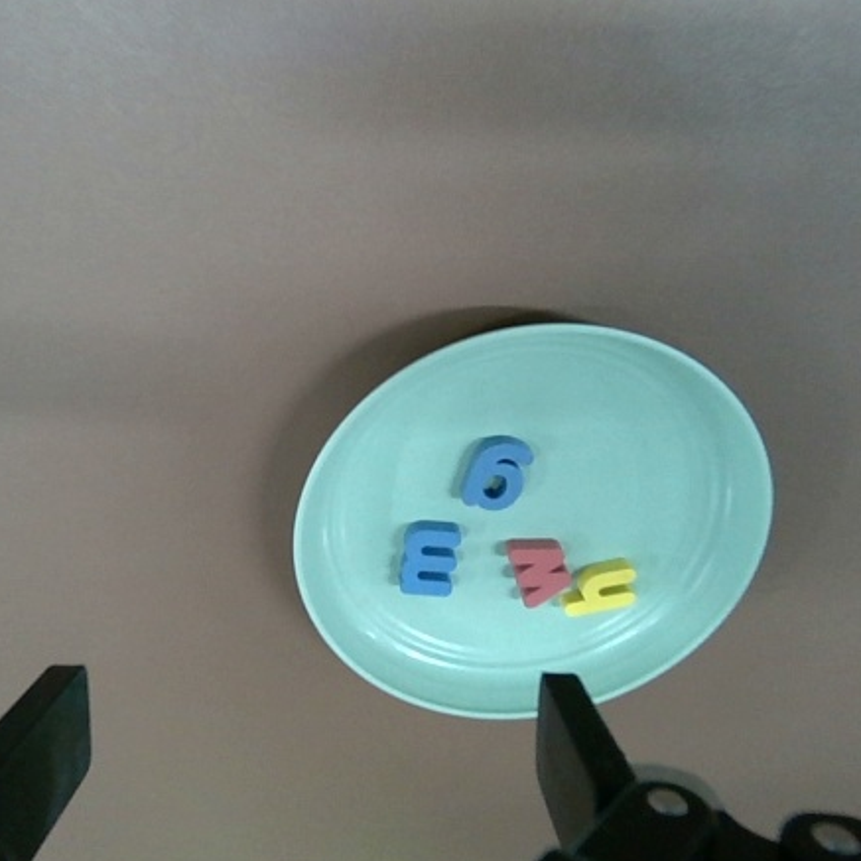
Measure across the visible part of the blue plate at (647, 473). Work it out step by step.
Physical size ~ 19.6 cm
Opposite edges: (298, 573), (767, 466)
Size in pixels = sqrt((767 - 298)**2 + (573 - 466)**2) = 481 px
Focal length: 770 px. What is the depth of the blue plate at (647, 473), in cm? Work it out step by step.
Distance from the camera = focal length * physical size / size in pixels = 770 * 19.6 / 481 = 31.4 cm
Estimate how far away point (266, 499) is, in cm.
33.8
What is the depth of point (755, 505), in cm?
31.6
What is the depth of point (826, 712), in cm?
41.0
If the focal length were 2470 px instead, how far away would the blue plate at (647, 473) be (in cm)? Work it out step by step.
Distance from the camera = focal length * physical size / size in pixels = 2470 * 19.6 / 481 = 100.6 cm
